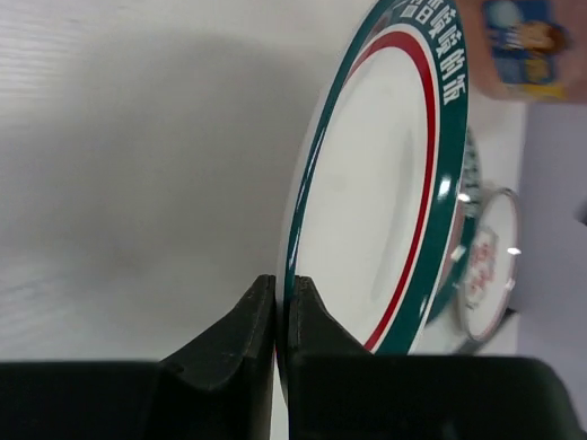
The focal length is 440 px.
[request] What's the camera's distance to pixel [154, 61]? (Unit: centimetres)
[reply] 19.6 centimetres
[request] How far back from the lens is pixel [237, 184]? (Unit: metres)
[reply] 0.241 metres
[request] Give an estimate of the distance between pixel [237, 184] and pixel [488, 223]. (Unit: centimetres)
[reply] 42.6 centimetres
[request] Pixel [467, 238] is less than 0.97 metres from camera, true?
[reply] Yep
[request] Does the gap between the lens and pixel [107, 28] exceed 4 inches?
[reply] Yep
